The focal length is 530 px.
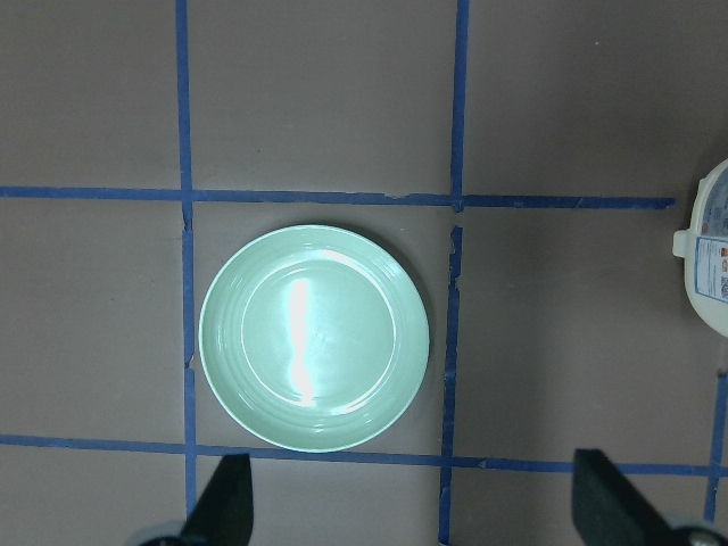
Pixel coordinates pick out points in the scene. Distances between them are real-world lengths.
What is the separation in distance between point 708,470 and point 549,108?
1.184 feet

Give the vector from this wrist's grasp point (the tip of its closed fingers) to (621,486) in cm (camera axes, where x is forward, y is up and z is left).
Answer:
(-3.6, 0.7, -4.8)

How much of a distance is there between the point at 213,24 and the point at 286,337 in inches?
11.15

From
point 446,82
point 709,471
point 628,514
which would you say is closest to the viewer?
point 628,514

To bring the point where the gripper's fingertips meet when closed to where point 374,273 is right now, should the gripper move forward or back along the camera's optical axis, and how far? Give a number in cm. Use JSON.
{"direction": "forward", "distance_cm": 30.9}

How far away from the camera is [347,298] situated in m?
0.48

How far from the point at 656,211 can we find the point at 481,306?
0.563 feet

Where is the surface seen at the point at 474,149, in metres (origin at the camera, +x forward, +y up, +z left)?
(0.460, 0.110, -0.094)

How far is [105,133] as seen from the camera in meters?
0.48

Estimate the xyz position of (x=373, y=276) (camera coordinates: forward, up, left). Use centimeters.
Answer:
(47.0, -0.2, -0.6)

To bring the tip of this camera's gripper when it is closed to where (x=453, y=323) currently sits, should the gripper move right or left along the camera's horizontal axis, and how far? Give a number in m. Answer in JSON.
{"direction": "right", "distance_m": 0.066}

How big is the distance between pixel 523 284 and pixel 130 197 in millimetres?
366

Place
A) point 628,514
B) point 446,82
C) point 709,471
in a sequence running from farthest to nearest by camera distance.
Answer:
1. point 709,471
2. point 446,82
3. point 628,514

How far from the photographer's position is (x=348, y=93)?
1.509 feet

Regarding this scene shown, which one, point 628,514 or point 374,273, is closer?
point 628,514

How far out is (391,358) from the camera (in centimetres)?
48.1

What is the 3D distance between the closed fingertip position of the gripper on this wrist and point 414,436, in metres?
0.35

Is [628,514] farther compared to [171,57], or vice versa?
[171,57]

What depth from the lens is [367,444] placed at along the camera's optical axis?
49.8 cm

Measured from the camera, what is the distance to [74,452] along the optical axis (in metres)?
0.52

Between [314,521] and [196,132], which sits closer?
[196,132]

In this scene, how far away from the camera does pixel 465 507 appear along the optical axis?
1.644 feet

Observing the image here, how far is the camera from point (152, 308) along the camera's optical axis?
49.4 cm

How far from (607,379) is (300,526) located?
1.055 ft

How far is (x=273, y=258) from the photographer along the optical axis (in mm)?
472

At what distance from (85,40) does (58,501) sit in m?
0.44

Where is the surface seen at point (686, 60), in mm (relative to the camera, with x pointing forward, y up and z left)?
(442, 180, -269)
